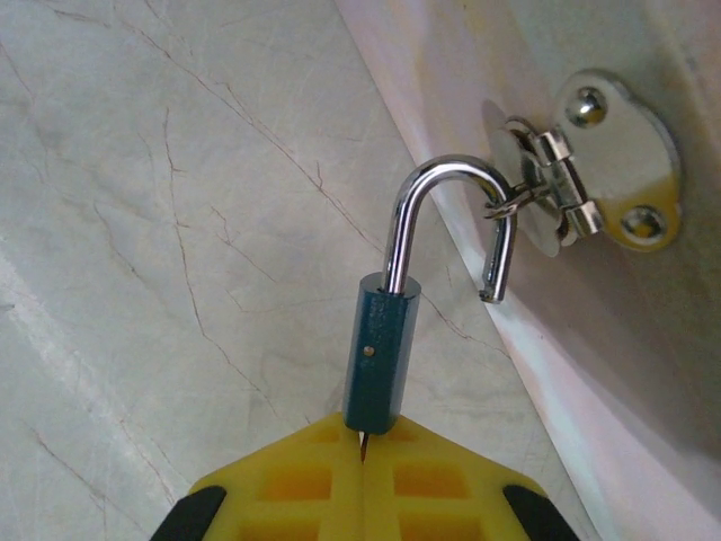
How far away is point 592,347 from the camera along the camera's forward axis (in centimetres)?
8.2

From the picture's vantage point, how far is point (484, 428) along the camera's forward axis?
131mm

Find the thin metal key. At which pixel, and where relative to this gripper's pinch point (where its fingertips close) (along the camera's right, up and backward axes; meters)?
(361, 443), offset (0.000, 0.005, 0.015)

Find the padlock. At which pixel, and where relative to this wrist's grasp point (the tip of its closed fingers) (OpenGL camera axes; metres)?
(382, 355), offset (0.003, 0.021, 0.018)

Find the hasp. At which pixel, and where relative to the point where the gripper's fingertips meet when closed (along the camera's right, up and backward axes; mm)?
[586,158], offset (28, 50, 37)

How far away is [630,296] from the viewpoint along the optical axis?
2.52 inches

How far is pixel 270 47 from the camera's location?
0.121m

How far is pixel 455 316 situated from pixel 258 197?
65 mm

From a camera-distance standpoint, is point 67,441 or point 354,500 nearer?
point 354,500

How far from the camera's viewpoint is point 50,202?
4.48 inches

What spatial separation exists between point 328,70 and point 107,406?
0.109 metres

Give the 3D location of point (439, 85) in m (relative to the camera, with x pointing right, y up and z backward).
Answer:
(0.017, 0.038, -0.089)

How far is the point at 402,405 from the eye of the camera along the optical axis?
128 mm

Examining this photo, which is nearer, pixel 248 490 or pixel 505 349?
pixel 248 490

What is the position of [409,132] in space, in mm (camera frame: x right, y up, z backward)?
(15, 38, -119)

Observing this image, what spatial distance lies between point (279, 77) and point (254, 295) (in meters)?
0.061

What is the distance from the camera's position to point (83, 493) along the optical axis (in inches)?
4.55

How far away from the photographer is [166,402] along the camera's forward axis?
11.8 centimetres

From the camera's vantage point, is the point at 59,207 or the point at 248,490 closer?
the point at 248,490
